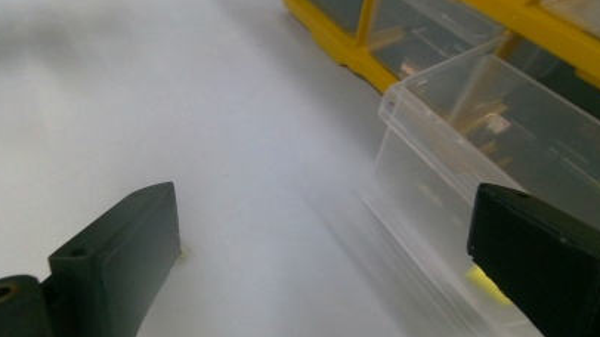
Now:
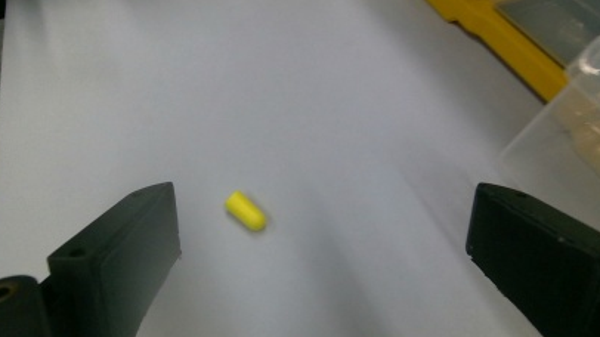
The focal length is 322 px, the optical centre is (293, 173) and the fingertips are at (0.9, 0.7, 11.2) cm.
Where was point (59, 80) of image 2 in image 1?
out of view
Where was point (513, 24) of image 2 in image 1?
[384, 66]
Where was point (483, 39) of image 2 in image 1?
[367, 78]
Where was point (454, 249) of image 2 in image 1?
[351, 259]
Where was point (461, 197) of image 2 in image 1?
[354, 213]
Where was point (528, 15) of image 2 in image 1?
[396, 58]
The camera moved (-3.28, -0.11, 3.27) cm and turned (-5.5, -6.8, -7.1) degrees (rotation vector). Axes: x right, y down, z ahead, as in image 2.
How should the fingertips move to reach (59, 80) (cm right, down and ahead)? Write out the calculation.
Same point in image 1: out of view, so can't triangulate
Depth: about 24.2 cm
Right of the camera: about -17.8 cm
Down from the camera: about -7.1 cm
Offset = (right, down, depth) - fingertips = (-17.8, -7.1, 24.2) - (0.9, 0.7, 11.2) = (-18.7, -7.8, 13.0) cm
If I closed now, would that point be between the fingertips? no
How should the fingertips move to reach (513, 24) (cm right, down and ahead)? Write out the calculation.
Same point in image 1: (384, 66)
Lens distortion: small
With the camera's turn undone = (384, 66) rotated by (5.5, 6.8, 7.1) degrees = (447, 40)
Shift in x = 447 - 513 = -66 px
Pixels from centre = 447 - 293 = 154 px
Depth = (focal length * move right - pixels from centre * move ahead) / shift = (322 * (-3.28) - 154 * 3.27) / (-66) = (-1056.16 - 503.58) / (-66) = -1559.74 / (-66) = 23.6 cm
Right of the camera: about 16.3 cm
Down from the camera: about -11.1 cm
Offset = (right, down, depth) - fingertips = (16.3, -11.1, 23.6) - (0.9, 0.7, 11.2) = (15.4, -11.8, 12.4) cm
If I closed now, would that point be between the fingertips? no
